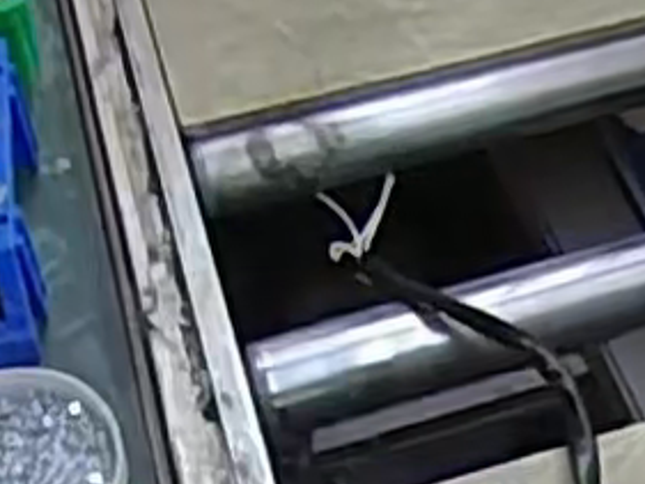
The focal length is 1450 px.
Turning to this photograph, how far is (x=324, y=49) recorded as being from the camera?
2.797 feet

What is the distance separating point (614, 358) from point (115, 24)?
0.408 meters

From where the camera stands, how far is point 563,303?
755 mm

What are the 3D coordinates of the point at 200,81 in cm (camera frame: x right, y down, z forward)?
(-7.0, -9.3, 84.1)

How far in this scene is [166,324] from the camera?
72.6 centimetres

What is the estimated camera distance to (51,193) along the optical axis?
762 mm

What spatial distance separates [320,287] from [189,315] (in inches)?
3.59

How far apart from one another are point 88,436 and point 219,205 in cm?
20.5

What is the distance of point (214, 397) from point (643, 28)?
0.350 m

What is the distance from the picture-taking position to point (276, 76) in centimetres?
82.7

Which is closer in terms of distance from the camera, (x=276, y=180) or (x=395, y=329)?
(x=395, y=329)

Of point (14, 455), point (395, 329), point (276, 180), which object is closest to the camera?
point (14, 455)

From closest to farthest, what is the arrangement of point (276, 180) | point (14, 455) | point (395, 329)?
point (14, 455) → point (395, 329) → point (276, 180)

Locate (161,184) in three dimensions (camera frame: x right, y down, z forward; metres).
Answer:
(-0.086, -0.031, 0.788)

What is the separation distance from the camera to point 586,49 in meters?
0.855

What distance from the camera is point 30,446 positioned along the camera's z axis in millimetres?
653

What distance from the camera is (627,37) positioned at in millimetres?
855

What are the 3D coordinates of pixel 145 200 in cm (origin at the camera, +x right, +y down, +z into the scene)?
(-9.3, -2.2, 77.9)

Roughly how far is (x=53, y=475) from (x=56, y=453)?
0.011 m

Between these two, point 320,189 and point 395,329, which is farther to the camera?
point 320,189

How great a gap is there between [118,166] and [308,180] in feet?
0.359

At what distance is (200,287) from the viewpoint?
74.2 centimetres
